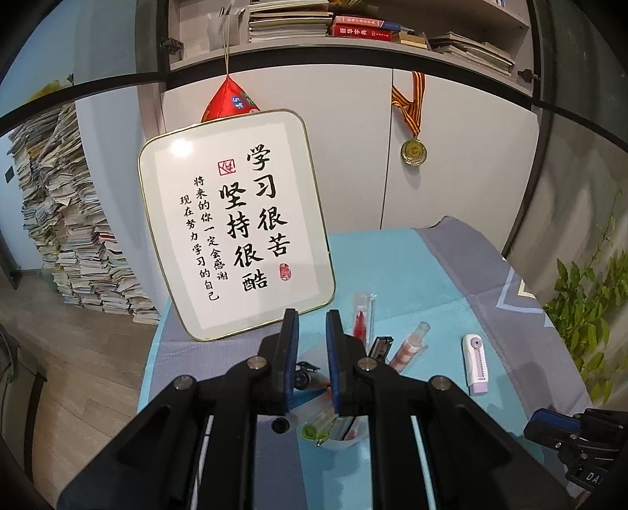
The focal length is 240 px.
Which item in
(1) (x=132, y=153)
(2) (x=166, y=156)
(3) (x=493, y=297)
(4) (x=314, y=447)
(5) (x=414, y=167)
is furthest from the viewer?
(5) (x=414, y=167)

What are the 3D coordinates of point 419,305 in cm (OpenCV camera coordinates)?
(13.9, 6.6, 29.6)

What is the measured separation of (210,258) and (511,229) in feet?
3.11

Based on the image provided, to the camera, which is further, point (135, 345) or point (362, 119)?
point (135, 345)

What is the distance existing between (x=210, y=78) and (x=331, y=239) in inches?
16.98

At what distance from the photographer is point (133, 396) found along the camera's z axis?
1.941 feet

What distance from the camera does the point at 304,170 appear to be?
25.9cm

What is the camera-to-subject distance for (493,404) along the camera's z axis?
0.17 metres

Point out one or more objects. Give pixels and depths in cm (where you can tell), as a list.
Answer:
- medal (413, 151): 49.3 cm
- cup (338, 436)
- framed calligraphy sign (236, 224): 24.6 cm

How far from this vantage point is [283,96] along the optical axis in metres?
0.42

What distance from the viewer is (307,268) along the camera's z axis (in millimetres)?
283

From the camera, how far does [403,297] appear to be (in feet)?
1.01

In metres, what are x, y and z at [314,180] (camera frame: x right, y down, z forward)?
(0.000, -0.087, 0.266)

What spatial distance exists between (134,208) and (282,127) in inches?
19.37

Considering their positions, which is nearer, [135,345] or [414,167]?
[414,167]

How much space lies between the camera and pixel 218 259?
24.6cm

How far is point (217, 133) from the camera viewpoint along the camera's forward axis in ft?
0.72

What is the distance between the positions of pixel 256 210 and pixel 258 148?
7.0 centimetres
